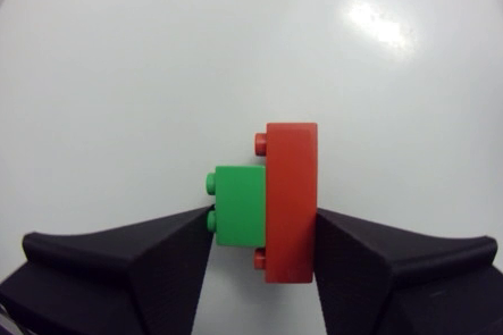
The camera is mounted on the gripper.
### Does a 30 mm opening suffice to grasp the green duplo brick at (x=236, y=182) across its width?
yes

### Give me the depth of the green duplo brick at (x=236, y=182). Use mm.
That's 90 mm.

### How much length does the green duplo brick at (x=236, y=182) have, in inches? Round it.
1 in, roughly.

